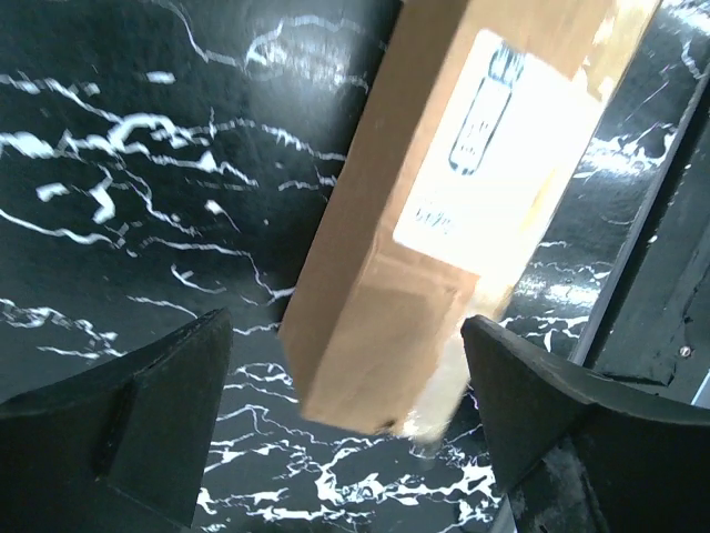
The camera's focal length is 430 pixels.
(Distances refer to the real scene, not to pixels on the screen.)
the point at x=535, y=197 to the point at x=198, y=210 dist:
15.1 centimetres.
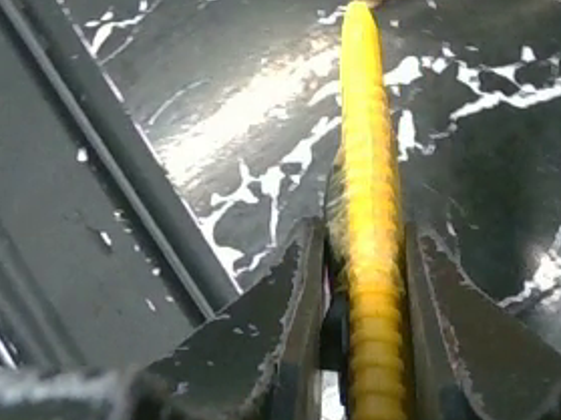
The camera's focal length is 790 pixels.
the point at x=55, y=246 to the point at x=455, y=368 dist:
23.6 centimetres.
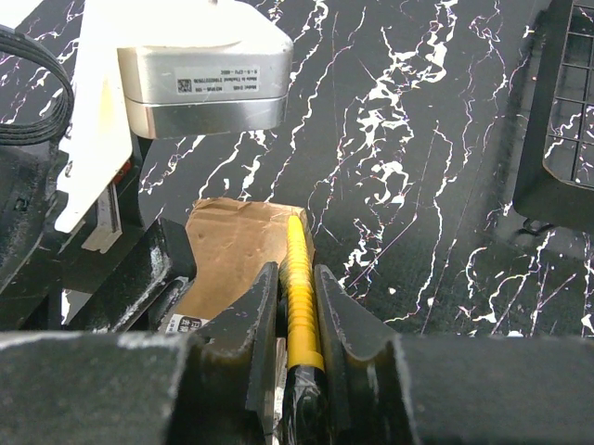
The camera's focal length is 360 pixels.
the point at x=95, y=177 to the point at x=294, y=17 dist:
37.4 centimetres.
